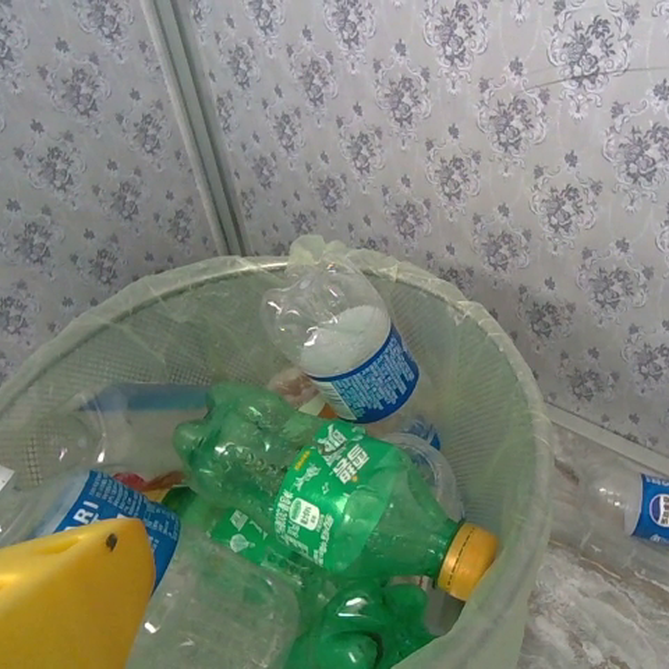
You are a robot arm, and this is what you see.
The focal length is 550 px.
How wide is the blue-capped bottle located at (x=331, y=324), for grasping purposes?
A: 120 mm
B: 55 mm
B
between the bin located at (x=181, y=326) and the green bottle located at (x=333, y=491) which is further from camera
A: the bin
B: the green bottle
A
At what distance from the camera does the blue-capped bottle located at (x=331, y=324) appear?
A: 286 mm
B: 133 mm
A
